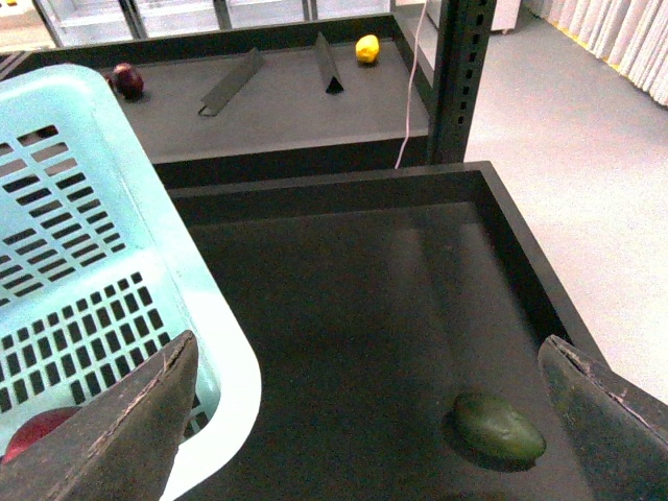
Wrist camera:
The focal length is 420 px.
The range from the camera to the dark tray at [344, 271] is 66.5 centimeters.
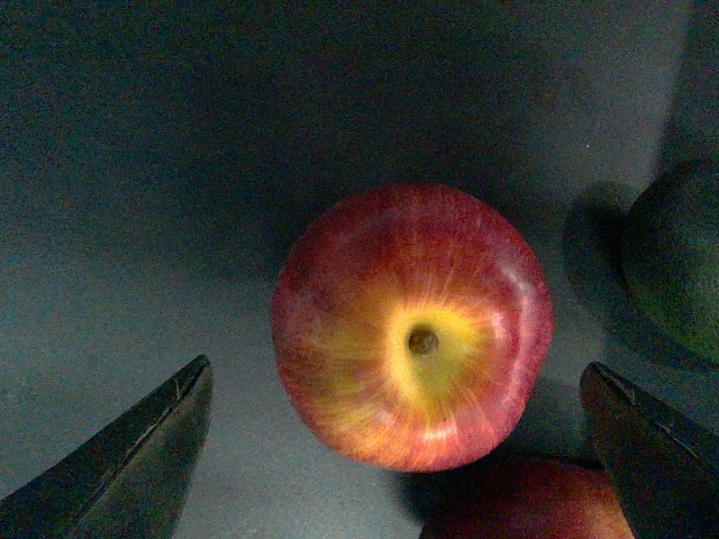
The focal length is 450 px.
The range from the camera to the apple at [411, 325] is 10.0 centimeters.
